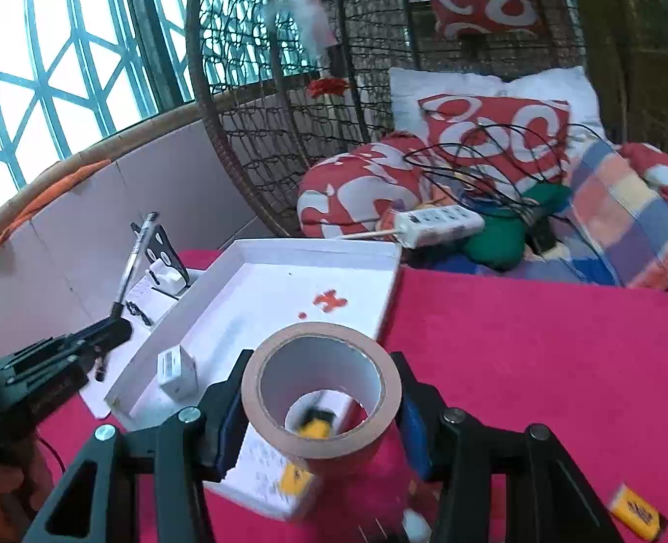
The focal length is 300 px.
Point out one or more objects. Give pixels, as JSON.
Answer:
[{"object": "tape roll", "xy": [320, 388]}]

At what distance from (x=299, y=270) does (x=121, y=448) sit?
0.355 metres

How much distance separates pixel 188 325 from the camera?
361mm

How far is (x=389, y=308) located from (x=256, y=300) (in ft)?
0.564

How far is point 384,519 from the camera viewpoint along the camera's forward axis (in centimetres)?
15.7

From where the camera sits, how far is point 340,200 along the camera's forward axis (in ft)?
1.353

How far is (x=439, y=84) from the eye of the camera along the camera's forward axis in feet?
2.087

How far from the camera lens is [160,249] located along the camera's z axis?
1.292ft

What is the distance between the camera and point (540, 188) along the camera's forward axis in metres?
0.460

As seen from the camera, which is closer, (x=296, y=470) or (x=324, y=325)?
(x=324, y=325)

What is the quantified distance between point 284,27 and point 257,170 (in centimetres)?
37.2

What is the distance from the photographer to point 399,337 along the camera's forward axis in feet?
0.948

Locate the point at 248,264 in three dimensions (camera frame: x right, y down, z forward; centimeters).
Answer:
(-13.0, -1.0, 45.0)

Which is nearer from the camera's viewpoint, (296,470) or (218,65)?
(296,470)

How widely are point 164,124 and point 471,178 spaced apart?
663 mm

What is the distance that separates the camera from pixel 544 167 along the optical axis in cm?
50.3

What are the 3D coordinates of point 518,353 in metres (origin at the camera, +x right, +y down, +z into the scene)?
(0.171, 0.074, 0.234)

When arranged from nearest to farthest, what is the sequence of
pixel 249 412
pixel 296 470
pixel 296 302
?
1. pixel 249 412
2. pixel 296 470
3. pixel 296 302
